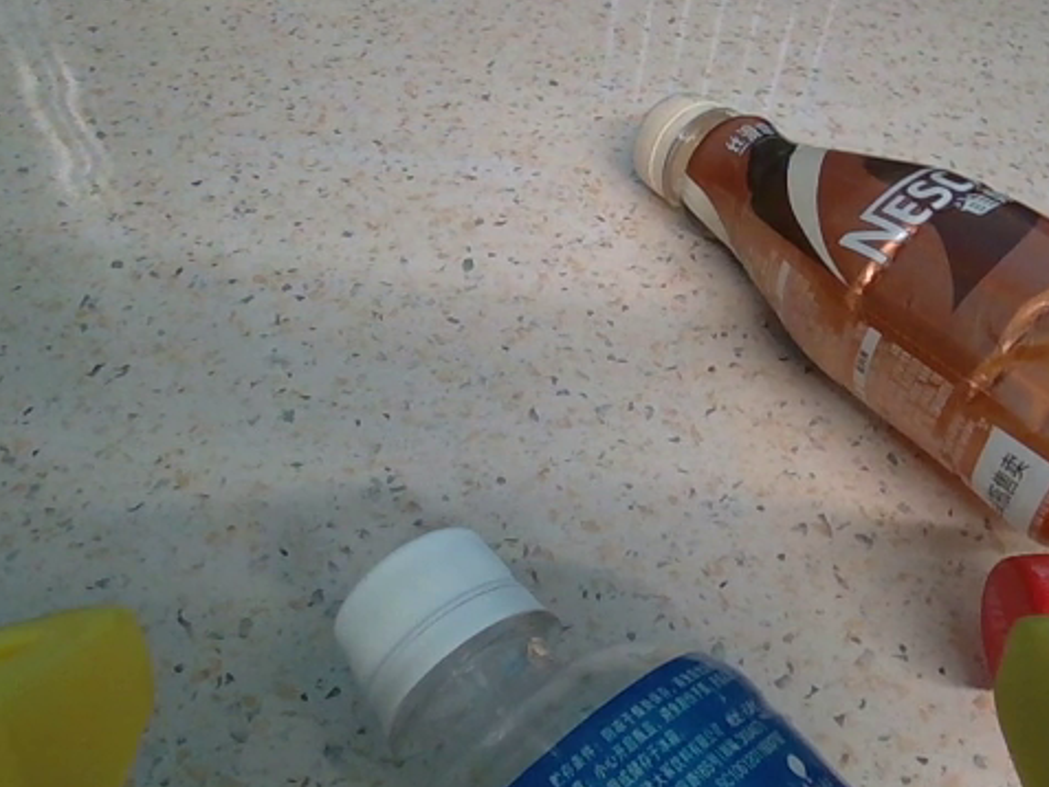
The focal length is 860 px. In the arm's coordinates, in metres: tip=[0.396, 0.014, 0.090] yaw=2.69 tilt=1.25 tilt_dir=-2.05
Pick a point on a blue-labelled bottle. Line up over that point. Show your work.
Blue-labelled bottle: at (614, 752)
Spot straight below the gripper: (554, 739)
Error right in the picture ≈ 0.007 m
Error up in the picture ≈ -0.002 m
Picture right, in the arm's axes = (cos(yaw), sin(yaw)) = (cos(2.69), sin(2.69)) = (-0.900, 0.436)
Picture up, in the arm's axes = (-sin(yaw), cos(yaw)) = (-0.436, -0.900)
Move = error right × picture right + error up × picture up = 0.007 × (-0.900, 0.436) + (-0.002) × (-0.436, -0.900) = (-0.005, 0.005) m
Goal = tip + move = (0.396, 0.014) + (-0.005, 0.005) = (0.391, 0.019) m
Distance to move = √((-0.005)² + 0.005²) = 0.007 m
Lined up before moving (within 0.02 m)? 0.007 < 0.02, so yes
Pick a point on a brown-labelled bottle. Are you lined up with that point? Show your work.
Brown-labelled bottle: at (935, 333)
Spot straight below the gripper: (554, 739)
Error right in the picture ≈ 0.078 m
Error up in the picture ≈ 0.085 m
Picture right, in the arm's axes = (cos(yaw), sin(yaw)) = (cos(2.69), sin(2.69)) = (-0.900, 0.436)
Picture up, in the arm's axes = (-sin(yaw), cos(yaw)) = (-0.436, -0.900)
Move = error right × picture right + error up × picture up = 0.078 × (-0.900, 0.436) + 0.085 × (-0.436, -0.900) = (-0.107, -0.042) m
Goal = tip + move = (0.396, 0.014) + (-0.107, -0.042) = (0.289, -0.028) m
Distance to move = √((-0.107)² + (-0.042)²) = 0.115 m
Lined up (within 0.02 m)? 0.115 ≥ 0.02, so no
